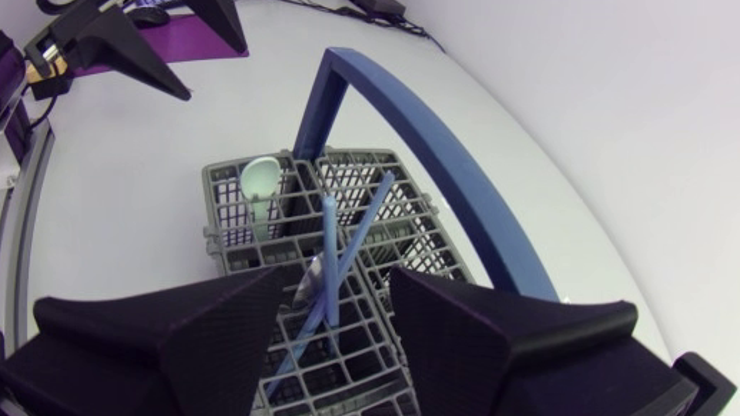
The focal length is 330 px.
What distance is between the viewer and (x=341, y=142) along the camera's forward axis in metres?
0.435

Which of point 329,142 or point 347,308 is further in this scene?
point 329,142

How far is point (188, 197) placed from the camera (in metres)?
0.302

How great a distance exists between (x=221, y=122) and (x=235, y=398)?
38.3 centimetres

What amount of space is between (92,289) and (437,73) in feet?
2.487

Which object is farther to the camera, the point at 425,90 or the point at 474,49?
the point at 474,49

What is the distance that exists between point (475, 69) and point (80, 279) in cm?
89.9

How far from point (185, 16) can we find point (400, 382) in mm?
777

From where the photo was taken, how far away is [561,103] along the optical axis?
594mm

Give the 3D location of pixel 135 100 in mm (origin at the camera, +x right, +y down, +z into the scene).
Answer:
(-330, -149, 355)

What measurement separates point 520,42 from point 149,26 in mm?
828

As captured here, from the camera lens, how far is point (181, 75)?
419 mm

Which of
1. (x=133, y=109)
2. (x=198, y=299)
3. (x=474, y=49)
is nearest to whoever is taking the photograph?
(x=198, y=299)

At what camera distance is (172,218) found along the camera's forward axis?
28.2 centimetres

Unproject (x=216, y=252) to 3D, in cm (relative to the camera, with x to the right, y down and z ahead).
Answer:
(-8.1, 2.5, 15.9)

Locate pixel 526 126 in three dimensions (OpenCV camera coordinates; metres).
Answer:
(0.371, -0.185, 0.688)

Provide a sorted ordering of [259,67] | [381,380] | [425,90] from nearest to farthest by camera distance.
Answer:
1. [381,380]
2. [259,67]
3. [425,90]

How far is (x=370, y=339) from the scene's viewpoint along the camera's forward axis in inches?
6.16

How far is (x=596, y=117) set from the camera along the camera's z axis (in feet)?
1.747

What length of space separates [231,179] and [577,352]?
0.667 ft

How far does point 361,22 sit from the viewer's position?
2.619ft

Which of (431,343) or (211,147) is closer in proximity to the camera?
(431,343)

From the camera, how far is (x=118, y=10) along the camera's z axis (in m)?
0.110
